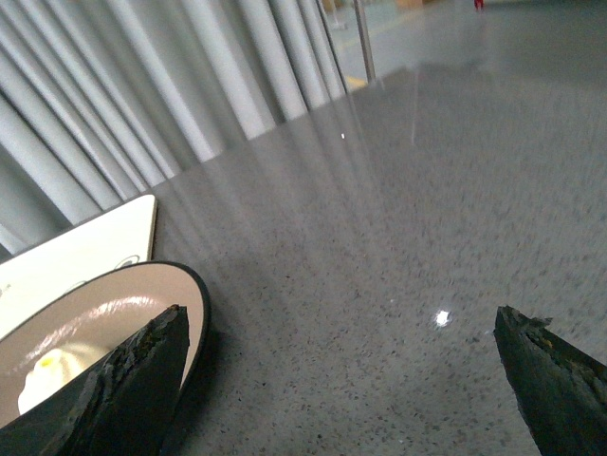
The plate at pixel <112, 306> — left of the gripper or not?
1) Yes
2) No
1

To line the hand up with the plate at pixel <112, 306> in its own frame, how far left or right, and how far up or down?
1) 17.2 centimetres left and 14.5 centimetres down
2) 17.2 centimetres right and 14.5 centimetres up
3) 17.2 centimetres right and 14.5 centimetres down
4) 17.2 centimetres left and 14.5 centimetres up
1

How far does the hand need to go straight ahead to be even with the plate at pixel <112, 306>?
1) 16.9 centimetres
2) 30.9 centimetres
1

